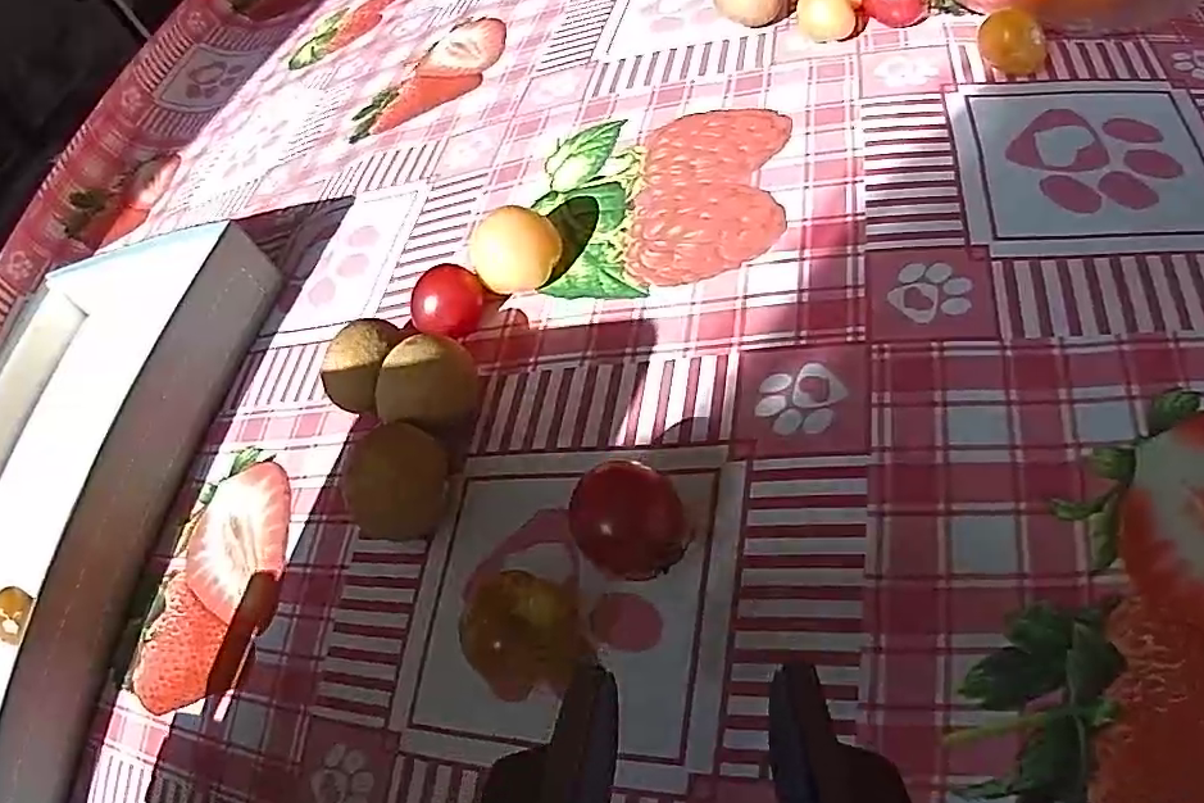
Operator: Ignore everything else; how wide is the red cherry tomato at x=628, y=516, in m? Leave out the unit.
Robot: 0.022
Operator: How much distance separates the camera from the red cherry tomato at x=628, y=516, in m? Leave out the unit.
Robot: 0.147
